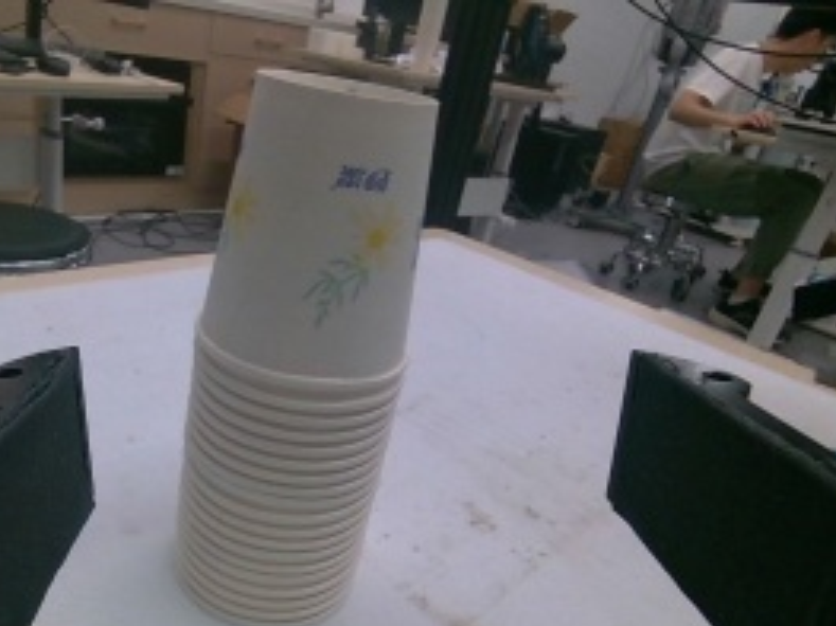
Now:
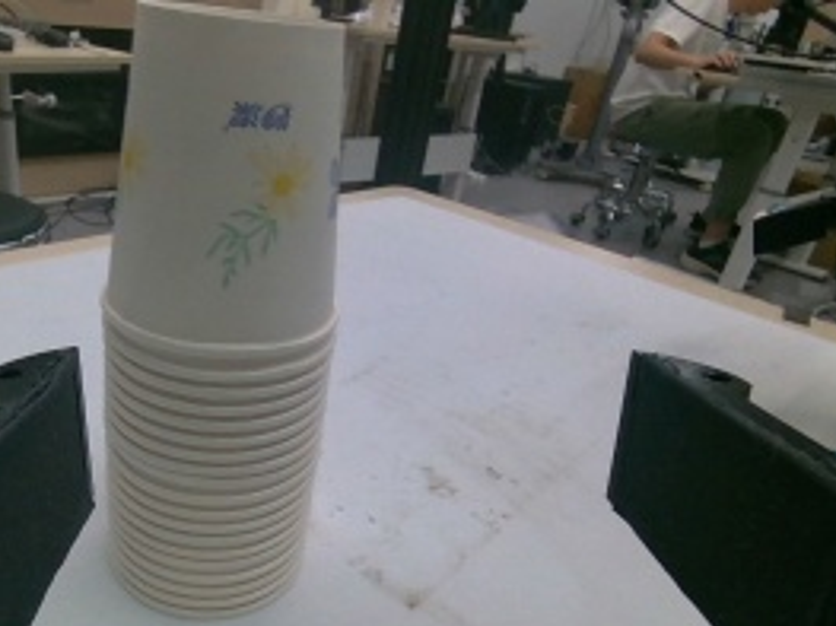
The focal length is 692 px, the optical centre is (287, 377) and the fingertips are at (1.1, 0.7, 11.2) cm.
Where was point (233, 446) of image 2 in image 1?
[307, 470]
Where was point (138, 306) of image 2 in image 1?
[233, 337]
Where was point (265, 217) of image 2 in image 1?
[358, 267]
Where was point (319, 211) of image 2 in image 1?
[404, 263]
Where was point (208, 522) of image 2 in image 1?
[274, 539]
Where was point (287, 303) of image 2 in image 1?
[369, 343]
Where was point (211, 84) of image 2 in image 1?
[322, 149]
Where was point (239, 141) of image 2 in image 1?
[343, 199]
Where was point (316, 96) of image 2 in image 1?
[411, 164]
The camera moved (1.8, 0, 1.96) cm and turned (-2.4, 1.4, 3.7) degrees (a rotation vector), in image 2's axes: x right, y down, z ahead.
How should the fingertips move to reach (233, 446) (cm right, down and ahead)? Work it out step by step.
In image 1: (307, 470)
Lens distortion: small
Corrected for the turn = (307, 470) rotated by (2.4, -1.4, -3.7) degrees = (295, 440)
Shift in x = 295 - 233 = 62 px
Pixels from centre = 295 - 287 = 8 px
Depth = (focal length * move right - pixels from centre * move ahead) / shift = (692 * 1.8 - 8 * 1.96) / 62 = (1245.6 - 15.68) / 62 = 1229.92 / 62 = 19.8 cm
Right of the camera = (x - centre x) * depth / focal length = (233 - 287) * 19.8 / 692 = -1.5 cm
Down from the camera = (y - centre y) * depth / focal length = (446 - 377) * 19.8 / 692 = 2.0 cm
From the fingertips = (right, down, depth) - fingertips = (-1.5, 2.0, 19.8) - (1.1, 0.7, 11.2) = (-2.6, 1.3, 8.6) cm
Between the fingers? no
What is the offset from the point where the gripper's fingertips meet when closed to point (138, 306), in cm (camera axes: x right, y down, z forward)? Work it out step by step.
In image 1: (233, 337)
Lens distortion: small
Corrected for the turn = (233, 337) rotated by (2.4, -1.4, -3.7) degrees = (212, 312)
Shift in x = 212 - 138 = 74 px
Pixels from centre = 212 - 287 = -75 px
Depth = (focal length * move right - pixels from centre * move ahead) / shift = (692 * 1.8 - (-75) * 1.96) / 74 = (1245.6 - (-147)) / 74 = 1392.6 / 74 = 18.8 cm
Right of the camera = (x - centre x) * depth / focal length = (138 - 287) * 18.8 / 692 = -4.0 cm
Down from the camera = (y - centre y) * depth / focal length = (306 - 377) * 18.8 / 692 = -1.9 cm
From the fingertips = (right, down, depth) - fingertips = (-4.0, -1.9, 18.8) - (1.1, 0.7, 11.2) = (-5.1, -2.6, 7.6) cm
Between the fingers? no
